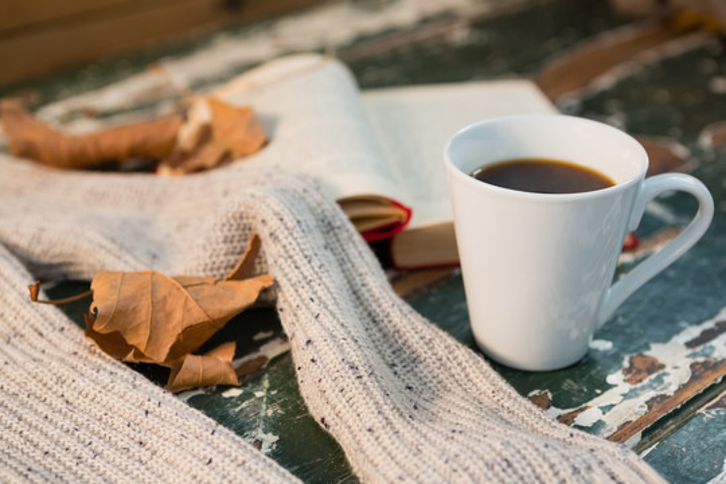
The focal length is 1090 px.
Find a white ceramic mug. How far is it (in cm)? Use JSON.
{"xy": [553, 235], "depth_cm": 44.9}
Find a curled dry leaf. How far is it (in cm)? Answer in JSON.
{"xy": [171, 319], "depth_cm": 50.0}
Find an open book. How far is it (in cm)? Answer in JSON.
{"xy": [374, 143], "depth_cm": 60.5}
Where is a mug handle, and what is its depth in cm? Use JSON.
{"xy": [668, 249], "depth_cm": 48.6}
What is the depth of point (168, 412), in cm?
46.6
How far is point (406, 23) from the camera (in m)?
0.887
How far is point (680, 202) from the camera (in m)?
0.597
